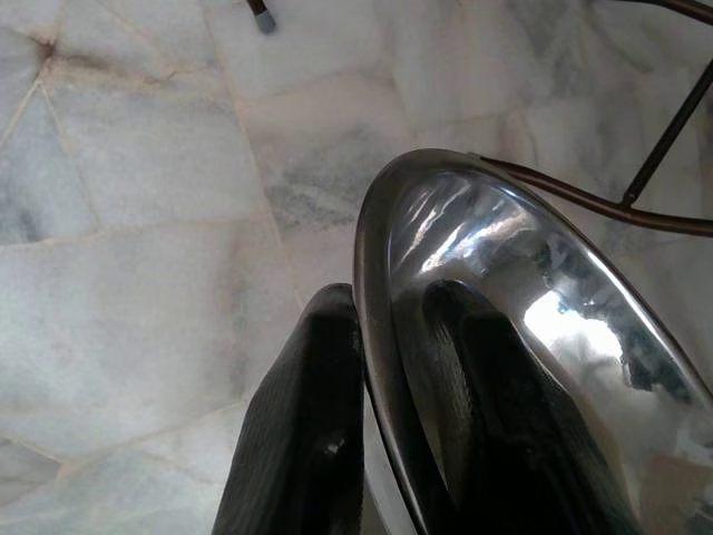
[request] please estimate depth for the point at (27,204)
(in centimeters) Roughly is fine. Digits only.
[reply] 61
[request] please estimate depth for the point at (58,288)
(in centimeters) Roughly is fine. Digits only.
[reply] 61
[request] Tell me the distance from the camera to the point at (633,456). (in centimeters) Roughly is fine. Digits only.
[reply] 18
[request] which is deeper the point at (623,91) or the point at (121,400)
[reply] point at (623,91)
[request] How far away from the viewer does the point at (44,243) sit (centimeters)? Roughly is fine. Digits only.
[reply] 61
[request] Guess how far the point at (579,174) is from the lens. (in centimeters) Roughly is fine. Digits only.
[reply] 82
